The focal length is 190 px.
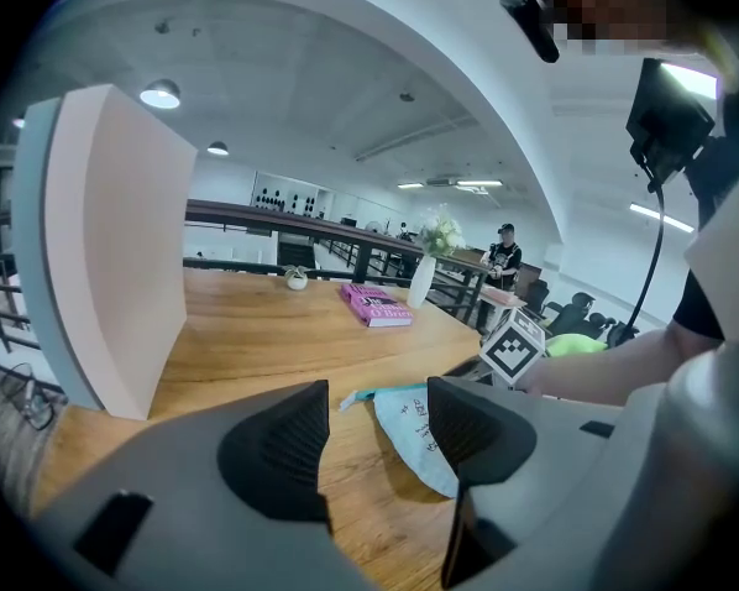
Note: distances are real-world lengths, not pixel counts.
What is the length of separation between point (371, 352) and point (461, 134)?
4.351 m

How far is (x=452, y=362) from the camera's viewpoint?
431mm

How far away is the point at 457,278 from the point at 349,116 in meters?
4.308

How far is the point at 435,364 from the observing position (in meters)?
0.411

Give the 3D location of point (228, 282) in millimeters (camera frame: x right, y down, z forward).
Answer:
(-438, -38, 504)

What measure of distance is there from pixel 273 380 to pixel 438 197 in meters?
6.671

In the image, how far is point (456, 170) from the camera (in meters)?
4.094

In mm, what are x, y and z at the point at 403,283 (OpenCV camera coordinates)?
(213, -74, 1158)

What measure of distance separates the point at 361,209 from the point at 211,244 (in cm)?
472.9

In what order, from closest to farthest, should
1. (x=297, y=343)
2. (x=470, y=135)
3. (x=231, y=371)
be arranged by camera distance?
(x=231, y=371) → (x=297, y=343) → (x=470, y=135)

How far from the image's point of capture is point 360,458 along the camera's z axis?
0.185m

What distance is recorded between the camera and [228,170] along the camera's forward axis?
4.084 metres

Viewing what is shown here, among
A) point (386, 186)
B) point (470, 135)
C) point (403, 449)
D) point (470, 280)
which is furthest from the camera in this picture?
point (386, 186)

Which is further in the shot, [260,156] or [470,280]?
[260,156]

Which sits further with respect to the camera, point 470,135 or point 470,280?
point 470,135

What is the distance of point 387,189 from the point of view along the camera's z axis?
5961 millimetres

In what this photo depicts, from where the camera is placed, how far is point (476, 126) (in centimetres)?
230.7

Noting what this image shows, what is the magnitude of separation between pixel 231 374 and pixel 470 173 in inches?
226.17

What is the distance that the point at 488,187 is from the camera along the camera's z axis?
377.3 centimetres

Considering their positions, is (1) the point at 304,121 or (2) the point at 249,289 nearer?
(2) the point at 249,289

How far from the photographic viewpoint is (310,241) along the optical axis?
6.382 metres

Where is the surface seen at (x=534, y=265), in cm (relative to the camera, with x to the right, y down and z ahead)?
(406.9, -72.8, 366.4)

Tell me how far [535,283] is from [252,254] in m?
7.709
